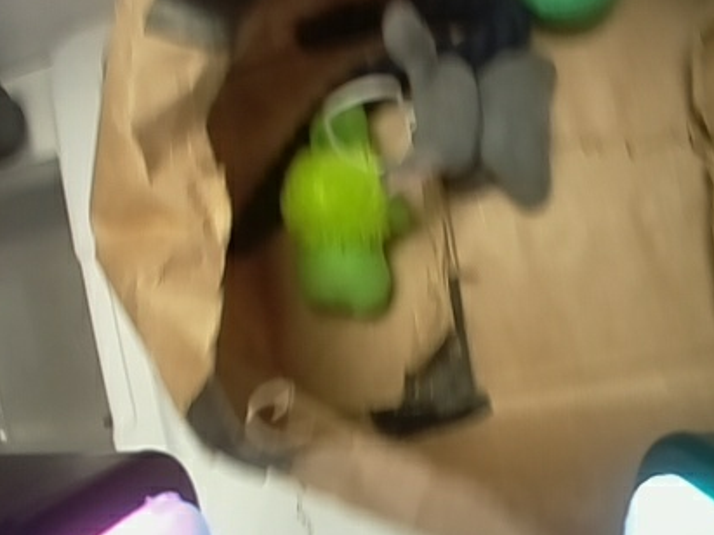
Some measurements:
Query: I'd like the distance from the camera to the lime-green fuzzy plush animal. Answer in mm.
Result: 202 mm
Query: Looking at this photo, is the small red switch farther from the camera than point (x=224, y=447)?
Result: The camera can't see the small red switch from here.
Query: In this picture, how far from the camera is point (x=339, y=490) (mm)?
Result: 122 mm
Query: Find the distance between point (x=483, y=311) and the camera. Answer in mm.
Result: 229 mm
